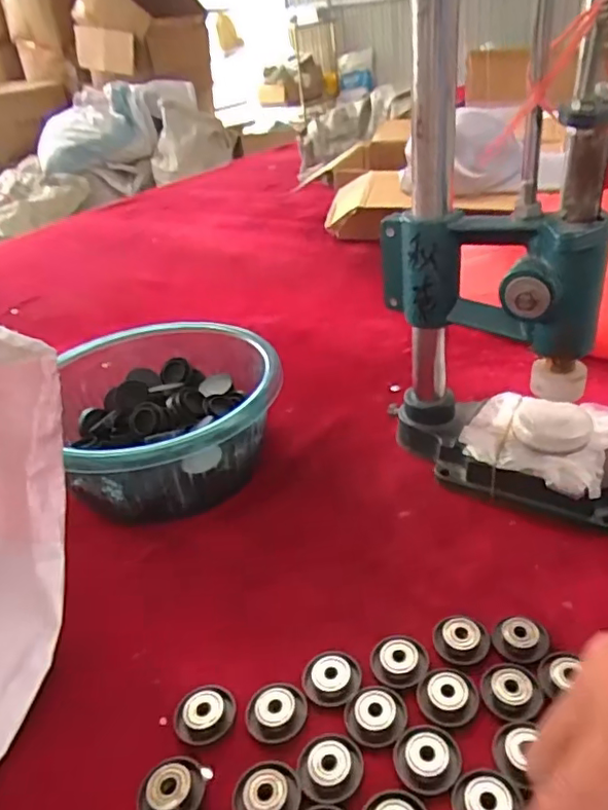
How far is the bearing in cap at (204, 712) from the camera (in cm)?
33.7
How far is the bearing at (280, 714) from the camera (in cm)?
33.4
